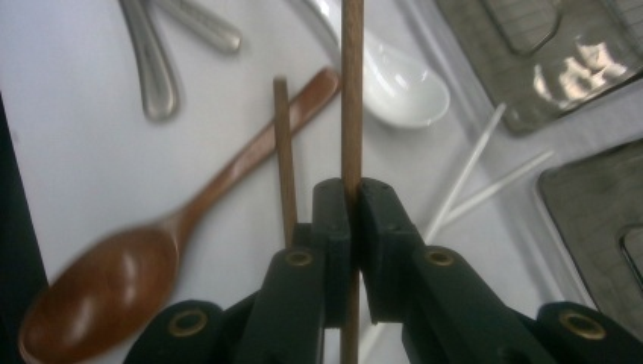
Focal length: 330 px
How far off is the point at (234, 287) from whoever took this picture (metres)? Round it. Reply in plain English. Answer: Looking through the camera, the point at (234, 287) is about 0.15 m away.
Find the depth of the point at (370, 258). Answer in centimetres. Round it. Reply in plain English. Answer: From the viewpoint of this photo, the point at (370, 258) is 8 cm away.
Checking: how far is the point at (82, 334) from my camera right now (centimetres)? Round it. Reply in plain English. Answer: The point at (82, 334) has a depth from the camera of 13 cm.
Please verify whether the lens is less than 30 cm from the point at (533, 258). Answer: yes
